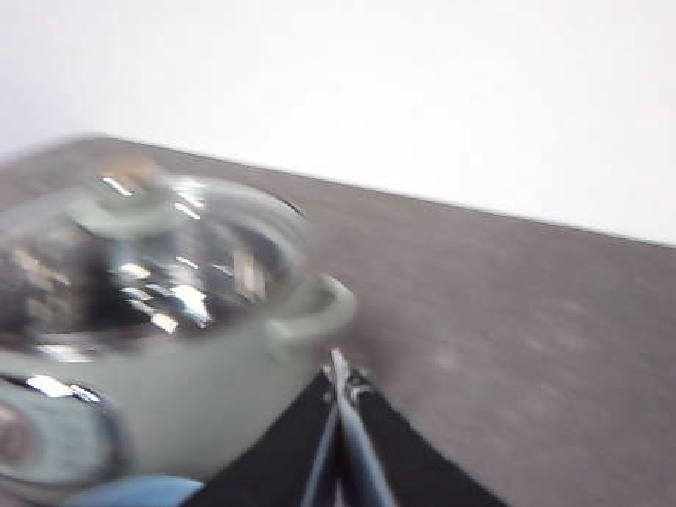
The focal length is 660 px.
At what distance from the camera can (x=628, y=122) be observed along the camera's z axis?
0.73 m

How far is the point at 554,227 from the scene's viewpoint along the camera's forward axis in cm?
81.0

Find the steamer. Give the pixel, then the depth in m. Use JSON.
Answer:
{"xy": [125, 332], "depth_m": 0.360}

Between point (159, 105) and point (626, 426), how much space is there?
2.699 feet

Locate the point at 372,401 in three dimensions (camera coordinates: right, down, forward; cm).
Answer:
(0.6, 2.5, 11.2)

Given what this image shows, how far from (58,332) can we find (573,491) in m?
0.39

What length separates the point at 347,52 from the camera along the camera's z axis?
860 millimetres

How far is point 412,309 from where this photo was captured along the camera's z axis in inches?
25.26

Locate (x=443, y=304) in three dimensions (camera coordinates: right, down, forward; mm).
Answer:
(103, 50, 647)

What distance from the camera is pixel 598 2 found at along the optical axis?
691 mm

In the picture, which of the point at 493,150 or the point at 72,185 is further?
the point at 72,185

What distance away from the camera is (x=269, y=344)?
1.323ft

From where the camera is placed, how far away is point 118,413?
1.203ft

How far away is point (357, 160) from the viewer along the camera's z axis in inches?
36.40

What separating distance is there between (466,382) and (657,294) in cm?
25.4

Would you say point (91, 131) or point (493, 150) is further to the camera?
point (91, 131)

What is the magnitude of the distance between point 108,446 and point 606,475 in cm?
32.5

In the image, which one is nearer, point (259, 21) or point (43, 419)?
point (43, 419)
